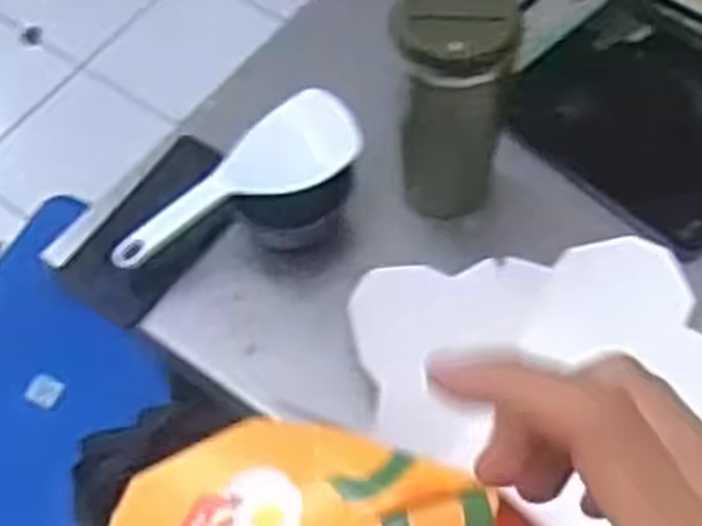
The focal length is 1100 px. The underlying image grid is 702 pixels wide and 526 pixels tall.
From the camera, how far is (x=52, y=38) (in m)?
2.007

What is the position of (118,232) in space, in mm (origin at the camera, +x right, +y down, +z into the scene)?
(-170, -20, 800)

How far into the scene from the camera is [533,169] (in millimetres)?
812

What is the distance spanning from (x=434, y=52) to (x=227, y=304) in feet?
0.796

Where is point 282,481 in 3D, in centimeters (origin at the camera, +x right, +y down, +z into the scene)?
(-2.3, 7.1, 35.0)

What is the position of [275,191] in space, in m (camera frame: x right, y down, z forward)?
(-0.054, -0.047, 0.765)

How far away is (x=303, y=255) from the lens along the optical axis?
0.825m

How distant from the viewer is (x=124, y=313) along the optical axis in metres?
0.778

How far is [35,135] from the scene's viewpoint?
1.883 meters

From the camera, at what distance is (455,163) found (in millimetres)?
799

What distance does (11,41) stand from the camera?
2.006 metres

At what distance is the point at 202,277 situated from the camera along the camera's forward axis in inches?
31.52

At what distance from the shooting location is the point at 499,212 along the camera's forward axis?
82.4 centimetres

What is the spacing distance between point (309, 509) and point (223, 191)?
45.6 centimetres
